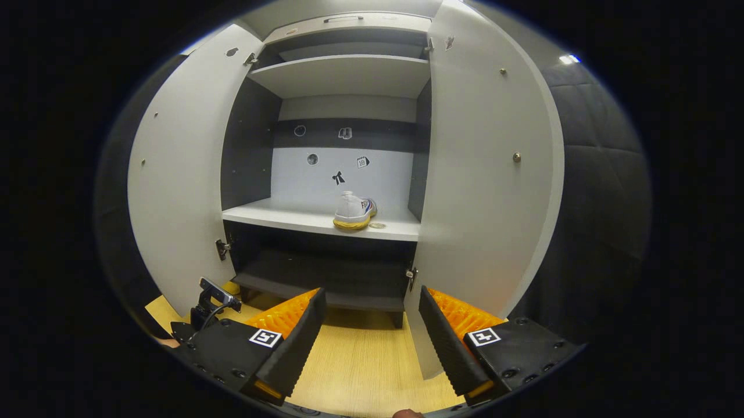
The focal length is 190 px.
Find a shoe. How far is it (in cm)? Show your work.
Position in the image: (355, 209)
Endpoints: (337, 206), (369, 219)
Apparent size = √((369 - 337)² + (219 - 206)²) = 35 px
Physical size ≈ 6.5 cm
Depth = focal length × physical size / apparent size = 190 × 6.5 / 35 = 35.3 cm
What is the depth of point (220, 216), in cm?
32.7
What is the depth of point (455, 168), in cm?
20.5
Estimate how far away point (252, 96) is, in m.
0.334
